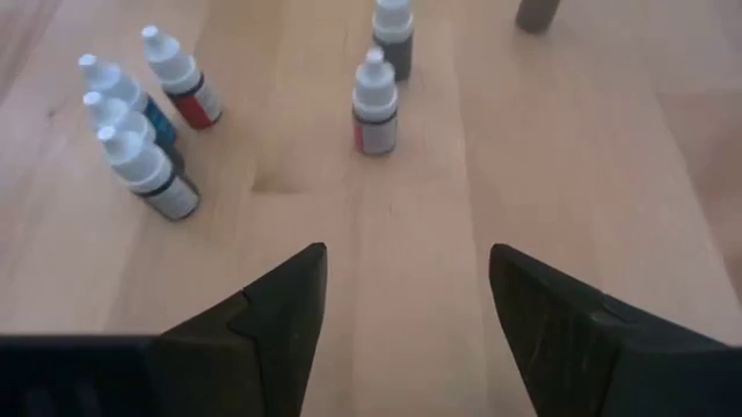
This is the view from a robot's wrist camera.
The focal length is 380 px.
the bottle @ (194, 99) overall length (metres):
0.046
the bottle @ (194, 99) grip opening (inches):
0.6
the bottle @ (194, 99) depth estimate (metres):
0.162
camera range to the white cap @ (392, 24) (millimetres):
158
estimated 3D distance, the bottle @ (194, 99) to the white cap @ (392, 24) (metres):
0.091
